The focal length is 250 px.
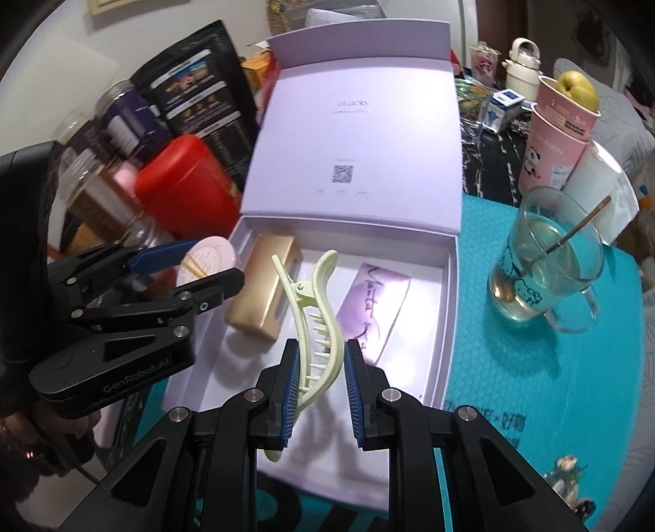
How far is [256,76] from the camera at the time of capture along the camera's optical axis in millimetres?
231

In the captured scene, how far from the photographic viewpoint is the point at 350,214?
21.8 cm

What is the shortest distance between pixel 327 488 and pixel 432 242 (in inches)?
9.43

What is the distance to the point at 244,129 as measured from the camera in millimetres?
281

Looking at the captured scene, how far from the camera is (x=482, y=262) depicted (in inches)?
9.02

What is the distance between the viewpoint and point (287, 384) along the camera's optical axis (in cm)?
8.1

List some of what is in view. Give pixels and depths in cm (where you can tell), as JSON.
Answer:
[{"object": "open lilac gift box", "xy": [448, 295], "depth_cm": 19.3}, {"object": "spoon", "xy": [578, 226]}, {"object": "round pink compact", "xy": [213, 255], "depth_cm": 16.1}, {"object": "purple box", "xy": [375, 303], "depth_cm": 22.0}, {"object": "red canister", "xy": [184, 184], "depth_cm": 21.5}, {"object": "gold box", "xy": [262, 295], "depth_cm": 22.6}]

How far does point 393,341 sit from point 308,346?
126mm

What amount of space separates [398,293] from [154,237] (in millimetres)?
250

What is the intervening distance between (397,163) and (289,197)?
109 mm

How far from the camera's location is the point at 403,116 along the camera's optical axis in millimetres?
200

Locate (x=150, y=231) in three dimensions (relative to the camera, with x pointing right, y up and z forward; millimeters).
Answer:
(-180, 51, 216)

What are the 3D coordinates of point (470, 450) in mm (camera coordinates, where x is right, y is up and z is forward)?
(38, -44, 45)

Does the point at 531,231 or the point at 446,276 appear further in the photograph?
the point at 446,276

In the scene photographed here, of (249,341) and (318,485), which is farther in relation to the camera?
(249,341)

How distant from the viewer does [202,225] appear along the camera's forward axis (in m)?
0.26

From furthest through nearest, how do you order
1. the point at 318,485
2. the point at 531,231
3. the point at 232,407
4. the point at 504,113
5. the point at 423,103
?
the point at 504,113
the point at 423,103
the point at 318,485
the point at 531,231
the point at 232,407

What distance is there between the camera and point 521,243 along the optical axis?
0.450 feet
